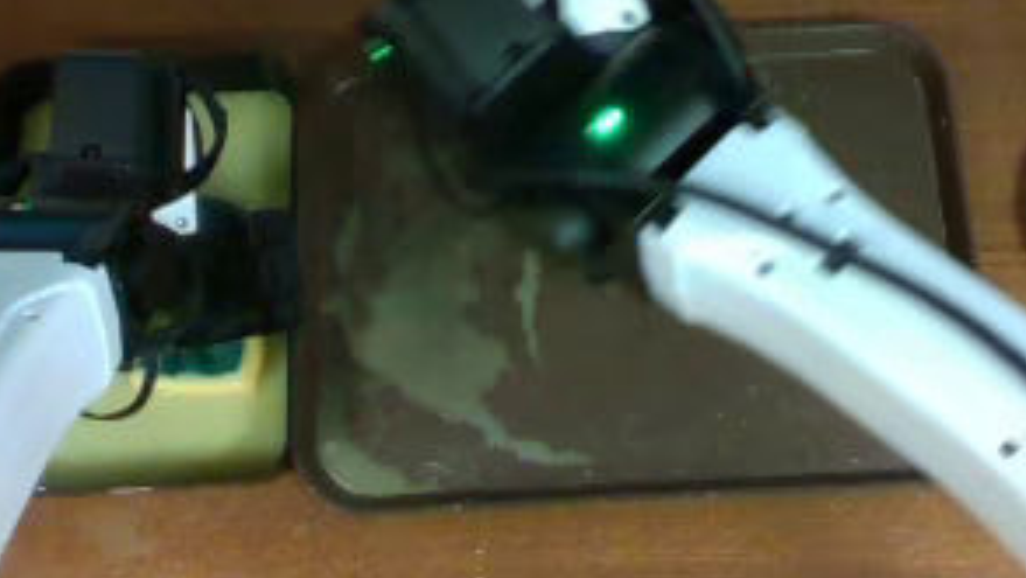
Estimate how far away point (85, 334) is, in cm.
59.5
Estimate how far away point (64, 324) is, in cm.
58.0
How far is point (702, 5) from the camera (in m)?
0.679
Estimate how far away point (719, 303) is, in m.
0.523
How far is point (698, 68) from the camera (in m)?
0.548
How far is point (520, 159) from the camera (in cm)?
54.7
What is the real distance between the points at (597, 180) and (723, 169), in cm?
4.2
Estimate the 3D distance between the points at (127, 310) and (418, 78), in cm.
15.3
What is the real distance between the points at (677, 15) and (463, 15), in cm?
12.9
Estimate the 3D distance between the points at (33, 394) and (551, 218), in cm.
19.0
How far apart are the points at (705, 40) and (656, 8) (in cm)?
2.5
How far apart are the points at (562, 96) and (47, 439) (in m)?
0.222
